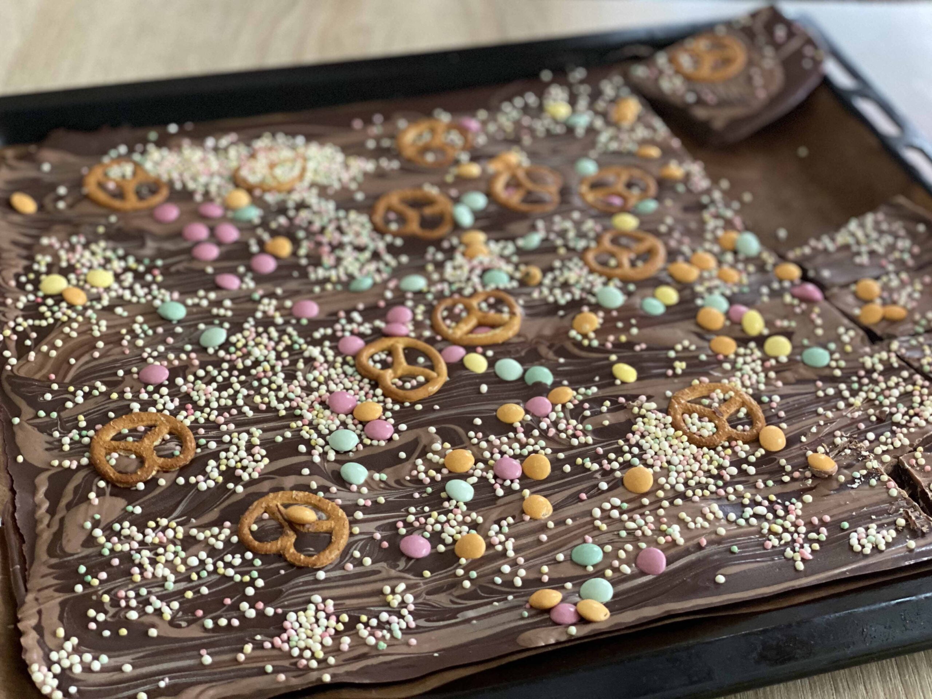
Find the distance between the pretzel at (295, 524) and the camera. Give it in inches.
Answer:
23.7
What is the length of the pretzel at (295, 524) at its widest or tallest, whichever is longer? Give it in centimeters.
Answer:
4.5
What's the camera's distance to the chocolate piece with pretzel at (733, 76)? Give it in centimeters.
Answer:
80.3
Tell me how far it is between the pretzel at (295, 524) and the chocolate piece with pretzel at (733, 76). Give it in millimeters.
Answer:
369
